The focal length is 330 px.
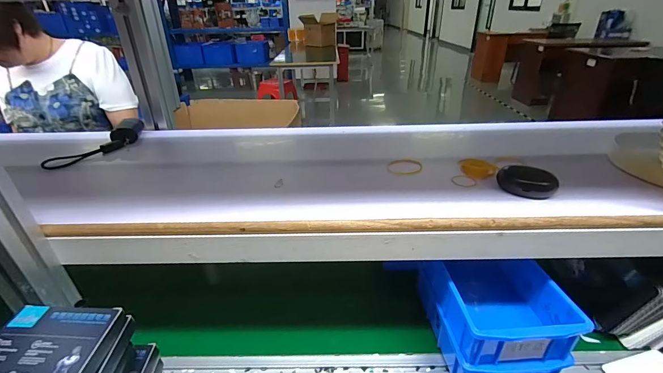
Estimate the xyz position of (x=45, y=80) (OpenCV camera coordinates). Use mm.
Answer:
(-895, -331, 1030)

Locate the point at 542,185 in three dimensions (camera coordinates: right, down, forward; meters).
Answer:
(0.247, -0.002, 0.386)

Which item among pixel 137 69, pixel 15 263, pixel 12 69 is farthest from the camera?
pixel 12 69

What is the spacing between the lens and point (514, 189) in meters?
0.396

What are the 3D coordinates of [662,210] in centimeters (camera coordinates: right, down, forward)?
(36.9, 2.7, 36.6)

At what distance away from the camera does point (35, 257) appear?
347 mm

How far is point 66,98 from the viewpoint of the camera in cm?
102.0

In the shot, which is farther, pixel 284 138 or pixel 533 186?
pixel 284 138

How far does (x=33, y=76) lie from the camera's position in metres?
1.027

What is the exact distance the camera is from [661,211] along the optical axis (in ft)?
1.199

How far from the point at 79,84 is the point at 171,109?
2.056ft

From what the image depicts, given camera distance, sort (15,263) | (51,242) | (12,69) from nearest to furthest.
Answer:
(15,263) → (51,242) → (12,69)

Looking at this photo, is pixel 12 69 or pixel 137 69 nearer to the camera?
pixel 137 69

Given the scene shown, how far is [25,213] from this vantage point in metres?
0.337

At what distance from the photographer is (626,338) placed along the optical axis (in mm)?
469

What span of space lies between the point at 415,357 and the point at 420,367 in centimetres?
1.4

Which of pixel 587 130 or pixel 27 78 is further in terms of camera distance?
pixel 27 78

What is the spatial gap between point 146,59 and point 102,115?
26.74 inches

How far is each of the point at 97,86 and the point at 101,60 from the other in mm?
84

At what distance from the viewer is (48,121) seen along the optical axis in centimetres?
102.7

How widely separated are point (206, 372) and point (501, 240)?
16.60 inches

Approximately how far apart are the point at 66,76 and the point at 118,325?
3.487 ft

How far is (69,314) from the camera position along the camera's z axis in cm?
29.2
